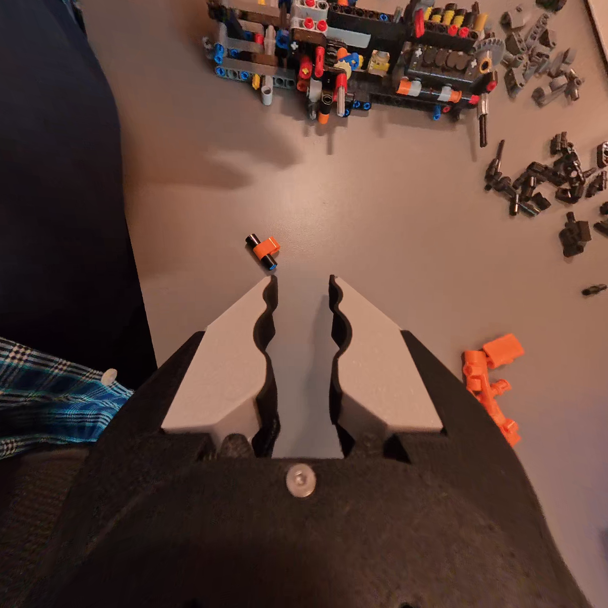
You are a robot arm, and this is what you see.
### Give me the range from the camera to pixel x=533, y=414. Use inches.
About 6.6 inches

### I'd like to know the distance between pixel x=533, y=414 and pixel x=316, y=208. Use inches.
About 7.8 inches

### What's the depth of pixel x=29, y=91 in this frame? Use inches.
About 4.5 inches

### At what distance from the camera does pixel x=589, y=116 appear? Use inches.
About 8.7 inches

### What's the distance from my viewpoint to pixel x=316, y=208? Use inches.
About 6.8 inches

### nearer the camera? pixel x=336, y=409 or pixel x=140, y=300
Pixel x=336, y=409

### Find the depth of pixel x=491, y=349. Use inches.
About 6.5 inches

